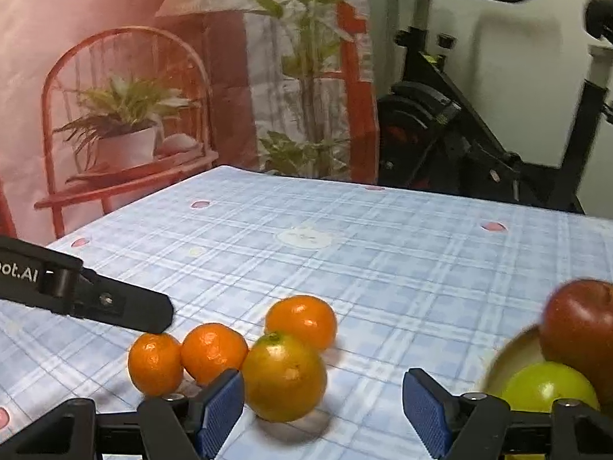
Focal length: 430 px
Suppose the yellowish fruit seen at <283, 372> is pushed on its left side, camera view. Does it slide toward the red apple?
yes

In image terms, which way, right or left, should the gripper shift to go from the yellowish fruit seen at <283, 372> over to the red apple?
right

